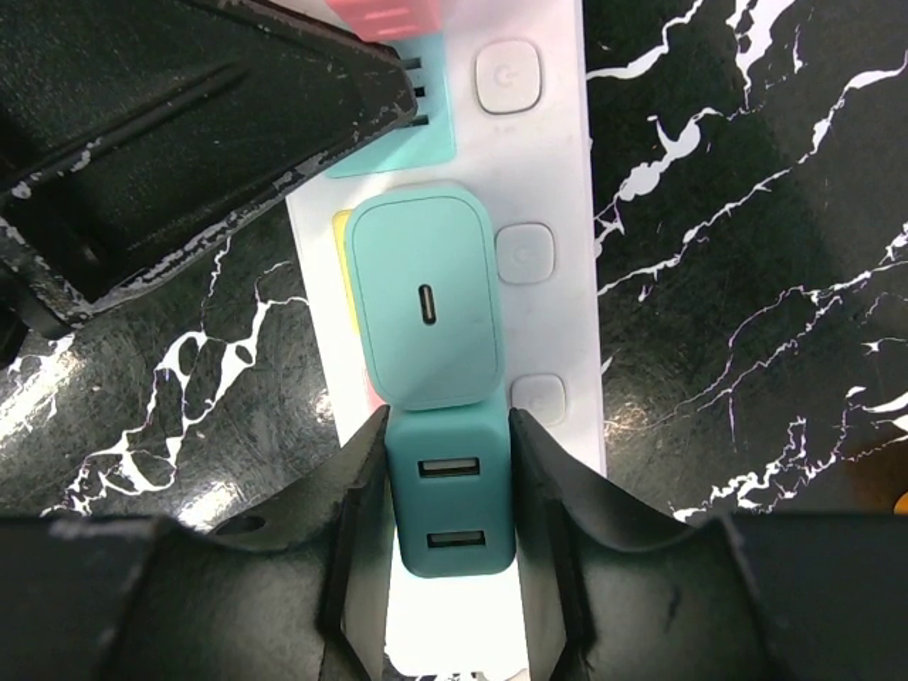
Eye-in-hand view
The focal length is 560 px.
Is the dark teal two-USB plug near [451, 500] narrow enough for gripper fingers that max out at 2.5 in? Yep
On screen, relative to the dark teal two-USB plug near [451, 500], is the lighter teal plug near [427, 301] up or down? Up
